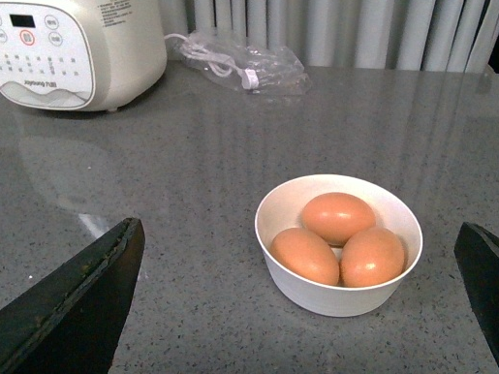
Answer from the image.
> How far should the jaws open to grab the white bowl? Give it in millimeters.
115
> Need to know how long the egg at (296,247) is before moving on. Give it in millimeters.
51
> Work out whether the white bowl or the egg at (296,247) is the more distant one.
white bowl
